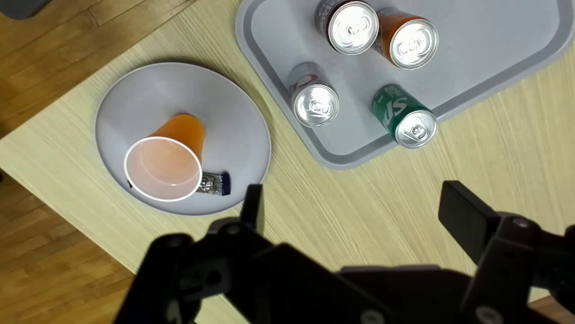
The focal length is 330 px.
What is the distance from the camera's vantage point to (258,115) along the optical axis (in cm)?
49.6

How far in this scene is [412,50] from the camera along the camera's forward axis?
36.6cm

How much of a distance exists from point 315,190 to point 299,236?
11.0 cm

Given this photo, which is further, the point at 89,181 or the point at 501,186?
the point at 501,186

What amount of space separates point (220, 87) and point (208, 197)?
19.7cm

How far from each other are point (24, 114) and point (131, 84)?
1091 millimetres

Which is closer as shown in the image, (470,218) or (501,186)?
(470,218)

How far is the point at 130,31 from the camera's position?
111.1 cm

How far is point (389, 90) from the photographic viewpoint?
0.469m

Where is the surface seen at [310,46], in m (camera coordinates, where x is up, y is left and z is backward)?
(0.155, -0.027, -0.457)

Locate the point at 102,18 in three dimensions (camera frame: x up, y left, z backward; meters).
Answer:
(0.461, 0.622, -1.085)

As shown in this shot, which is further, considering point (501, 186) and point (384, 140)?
point (501, 186)

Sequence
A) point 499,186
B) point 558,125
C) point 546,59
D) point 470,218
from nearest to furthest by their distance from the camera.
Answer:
point 470,218
point 546,59
point 558,125
point 499,186

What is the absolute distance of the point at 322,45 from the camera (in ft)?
1.498

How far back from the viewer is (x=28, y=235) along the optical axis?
4.914ft

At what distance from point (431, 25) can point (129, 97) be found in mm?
406

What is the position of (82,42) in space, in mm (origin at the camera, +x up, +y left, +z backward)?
(395, 708, -1118)

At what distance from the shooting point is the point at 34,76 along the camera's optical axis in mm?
1164

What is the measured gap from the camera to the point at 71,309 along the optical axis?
1758 mm

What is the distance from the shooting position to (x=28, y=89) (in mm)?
1184

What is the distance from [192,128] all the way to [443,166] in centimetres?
42.2

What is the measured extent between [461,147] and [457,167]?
39 millimetres

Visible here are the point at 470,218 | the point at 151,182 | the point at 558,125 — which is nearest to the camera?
the point at 470,218
